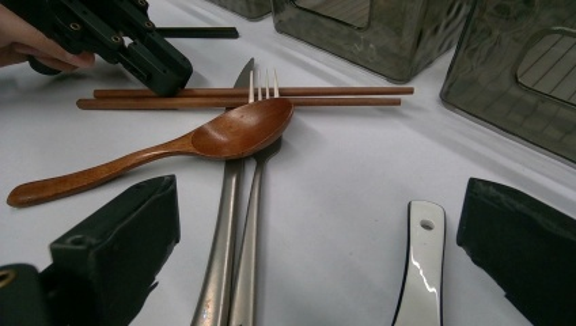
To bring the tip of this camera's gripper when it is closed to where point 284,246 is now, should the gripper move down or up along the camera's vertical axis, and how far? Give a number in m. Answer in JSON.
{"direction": "down", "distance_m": 0.035}

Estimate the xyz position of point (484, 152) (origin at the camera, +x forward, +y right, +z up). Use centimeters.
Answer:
(16.8, 11.2, 0.6)

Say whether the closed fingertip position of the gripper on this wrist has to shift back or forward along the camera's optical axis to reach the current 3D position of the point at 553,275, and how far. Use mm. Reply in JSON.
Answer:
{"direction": "back", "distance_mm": 50}

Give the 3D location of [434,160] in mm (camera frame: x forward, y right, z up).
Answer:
(169, 84, 1)

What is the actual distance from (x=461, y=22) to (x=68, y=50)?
0.284 meters

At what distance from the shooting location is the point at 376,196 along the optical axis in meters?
0.158

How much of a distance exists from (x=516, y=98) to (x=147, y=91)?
0.244 m

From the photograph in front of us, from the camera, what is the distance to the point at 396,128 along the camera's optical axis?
0.617ft

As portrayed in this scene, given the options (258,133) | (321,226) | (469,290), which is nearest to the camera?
(469,290)

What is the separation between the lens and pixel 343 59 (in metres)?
0.243

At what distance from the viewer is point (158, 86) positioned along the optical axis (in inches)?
8.47

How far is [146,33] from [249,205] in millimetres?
159

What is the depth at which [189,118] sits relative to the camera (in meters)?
0.218

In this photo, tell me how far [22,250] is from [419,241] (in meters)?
0.207

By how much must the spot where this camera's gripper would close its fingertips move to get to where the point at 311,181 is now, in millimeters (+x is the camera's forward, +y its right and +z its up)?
(57, 5, -4)

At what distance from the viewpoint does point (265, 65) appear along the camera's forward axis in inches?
9.93

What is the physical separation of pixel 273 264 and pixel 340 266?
31 millimetres

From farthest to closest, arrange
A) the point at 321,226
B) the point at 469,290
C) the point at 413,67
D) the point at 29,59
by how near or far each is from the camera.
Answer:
the point at 29,59 > the point at 413,67 > the point at 321,226 > the point at 469,290

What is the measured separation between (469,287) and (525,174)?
75 millimetres

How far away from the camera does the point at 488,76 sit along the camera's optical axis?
163 mm

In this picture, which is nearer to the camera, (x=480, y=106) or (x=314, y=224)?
(x=314, y=224)

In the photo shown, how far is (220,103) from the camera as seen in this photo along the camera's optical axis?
214mm

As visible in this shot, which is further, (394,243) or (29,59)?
(29,59)

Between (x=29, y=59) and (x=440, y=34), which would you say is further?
(x=29, y=59)

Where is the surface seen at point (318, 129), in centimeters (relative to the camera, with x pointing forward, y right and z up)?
(19.6, 2.0, 2.2)

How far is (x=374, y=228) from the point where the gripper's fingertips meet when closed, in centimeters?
5.5

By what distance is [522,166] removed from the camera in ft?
0.523
